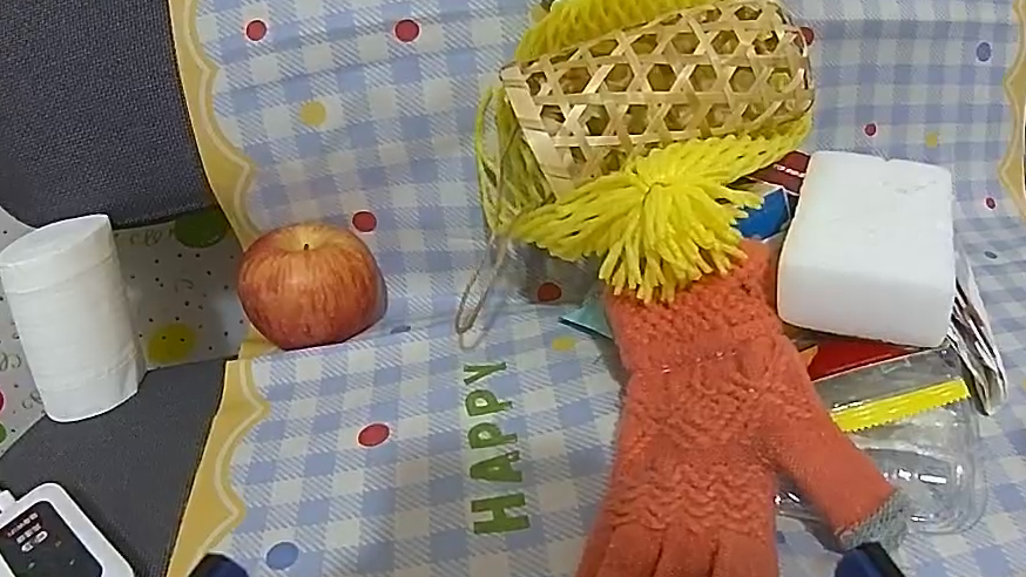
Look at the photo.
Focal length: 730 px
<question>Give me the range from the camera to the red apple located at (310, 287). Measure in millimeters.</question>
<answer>It's roughly 379 mm from the lens.</answer>
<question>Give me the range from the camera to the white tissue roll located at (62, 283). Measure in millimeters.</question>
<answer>It's roughly 332 mm from the lens.</answer>
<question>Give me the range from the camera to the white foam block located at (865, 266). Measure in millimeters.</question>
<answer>It's roughly 247 mm from the lens.</answer>
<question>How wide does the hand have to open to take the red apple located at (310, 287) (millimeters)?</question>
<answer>Looks like 80 mm.</answer>
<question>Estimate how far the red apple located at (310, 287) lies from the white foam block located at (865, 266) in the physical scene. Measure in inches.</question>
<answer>Approximately 11.0 in.</answer>
